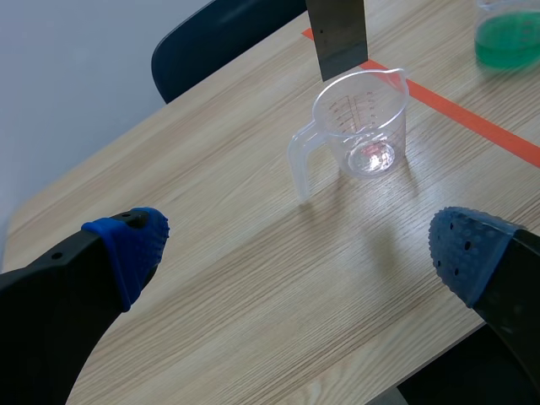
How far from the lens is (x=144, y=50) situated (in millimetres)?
965

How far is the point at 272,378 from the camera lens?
292mm

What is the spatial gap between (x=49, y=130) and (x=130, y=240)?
0.773m

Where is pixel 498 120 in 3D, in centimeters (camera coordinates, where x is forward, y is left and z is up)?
(35.1, -24.1, 9.5)

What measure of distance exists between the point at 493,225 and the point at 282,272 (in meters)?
0.278

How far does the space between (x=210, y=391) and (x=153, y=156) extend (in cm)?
38.9

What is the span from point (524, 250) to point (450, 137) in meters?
0.333

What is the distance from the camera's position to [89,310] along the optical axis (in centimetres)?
8.2

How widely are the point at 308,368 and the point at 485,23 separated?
408mm

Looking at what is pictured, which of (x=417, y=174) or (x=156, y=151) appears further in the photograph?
(x=156, y=151)

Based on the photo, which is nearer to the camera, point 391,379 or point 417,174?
point 391,379

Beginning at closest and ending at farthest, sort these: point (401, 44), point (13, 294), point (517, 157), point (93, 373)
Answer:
point (13, 294), point (517, 157), point (93, 373), point (401, 44)

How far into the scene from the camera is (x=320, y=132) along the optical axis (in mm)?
328

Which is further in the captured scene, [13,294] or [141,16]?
[141,16]

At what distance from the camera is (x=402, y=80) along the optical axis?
0.314m

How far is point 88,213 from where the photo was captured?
53.7cm

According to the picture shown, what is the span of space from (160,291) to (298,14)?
23.91 inches

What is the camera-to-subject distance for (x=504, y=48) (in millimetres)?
365

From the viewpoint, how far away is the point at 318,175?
1.317ft

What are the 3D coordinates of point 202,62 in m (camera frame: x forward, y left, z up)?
(0.660, 0.139, 0.293)

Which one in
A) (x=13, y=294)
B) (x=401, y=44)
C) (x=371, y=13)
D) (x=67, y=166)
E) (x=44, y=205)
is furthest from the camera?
(x=67, y=166)

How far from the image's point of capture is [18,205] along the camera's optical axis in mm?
631

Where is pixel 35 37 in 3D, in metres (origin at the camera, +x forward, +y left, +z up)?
(0.702, 0.508, 0.367)
